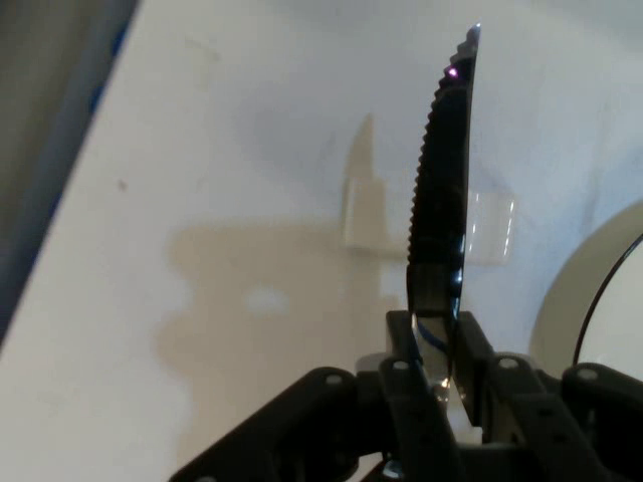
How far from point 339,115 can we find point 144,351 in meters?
0.151

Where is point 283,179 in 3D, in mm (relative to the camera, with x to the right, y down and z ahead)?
(-18, -29, 292)

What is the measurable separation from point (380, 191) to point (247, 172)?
0.065 metres

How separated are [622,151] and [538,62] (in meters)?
0.054

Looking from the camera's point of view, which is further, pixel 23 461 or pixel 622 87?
pixel 23 461

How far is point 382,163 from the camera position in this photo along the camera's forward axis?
0.285 meters

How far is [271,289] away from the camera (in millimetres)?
294

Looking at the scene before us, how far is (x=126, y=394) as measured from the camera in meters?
0.305

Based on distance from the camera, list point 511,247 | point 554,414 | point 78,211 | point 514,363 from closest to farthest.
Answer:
1. point 554,414
2. point 514,363
3. point 511,247
4. point 78,211

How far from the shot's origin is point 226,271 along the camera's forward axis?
29.7 centimetres

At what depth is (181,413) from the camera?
11.85 inches

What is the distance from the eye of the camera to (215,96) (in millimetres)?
296

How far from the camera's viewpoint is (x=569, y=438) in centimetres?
10.1

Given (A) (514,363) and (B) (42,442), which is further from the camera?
(B) (42,442)

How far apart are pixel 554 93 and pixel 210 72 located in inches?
6.30

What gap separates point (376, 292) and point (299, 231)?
1.84 inches

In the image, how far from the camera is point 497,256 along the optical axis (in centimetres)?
26.9

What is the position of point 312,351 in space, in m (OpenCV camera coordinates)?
(-0.004, 0.054, 0.292)

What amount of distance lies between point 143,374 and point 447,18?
224mm

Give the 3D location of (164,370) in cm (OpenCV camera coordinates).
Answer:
(-7.8, 6.4, 30.2)

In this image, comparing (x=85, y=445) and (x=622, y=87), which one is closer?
(x=622, y=87)

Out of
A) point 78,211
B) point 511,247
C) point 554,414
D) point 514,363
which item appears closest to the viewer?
point 554,414

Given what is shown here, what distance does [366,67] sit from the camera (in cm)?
28.5
